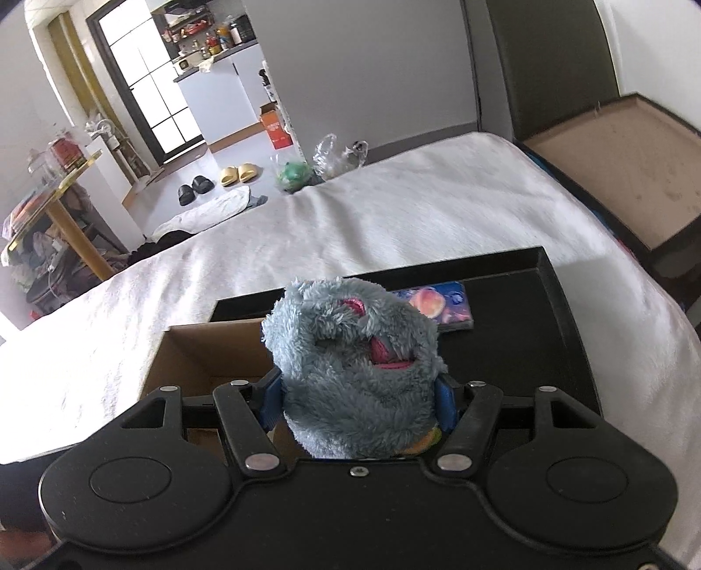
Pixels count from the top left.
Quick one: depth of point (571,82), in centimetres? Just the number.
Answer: 49.0
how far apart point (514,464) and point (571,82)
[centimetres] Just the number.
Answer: 78.1
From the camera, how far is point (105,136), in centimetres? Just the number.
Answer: 195.3
